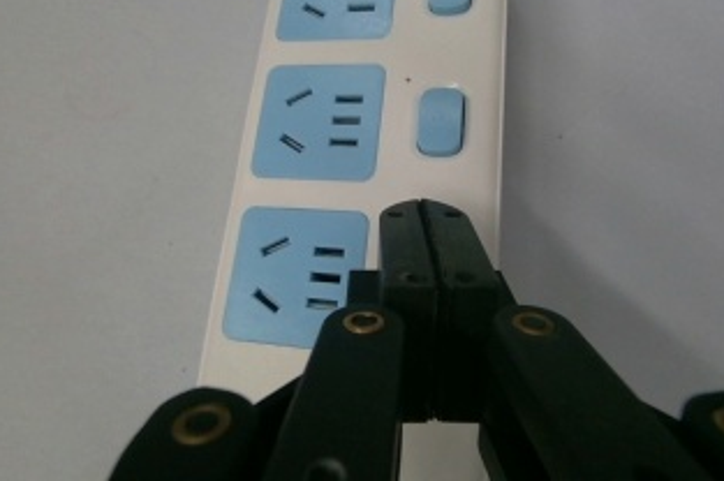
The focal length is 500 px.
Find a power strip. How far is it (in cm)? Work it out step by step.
Pixel: (375, 112)
Edge pixels: (243, 139), (498, 184)
Apparent size = √((498 - 243)² + (184 - 139)²) = 259 px
Physical size ≈ 6.9 cm
Depth = focal length × physical size / apparent size = 500 × 6.9 / 259 = 13.3 cm
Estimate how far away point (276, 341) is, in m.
0.120
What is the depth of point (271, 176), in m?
0.133
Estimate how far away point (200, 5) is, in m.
0.195
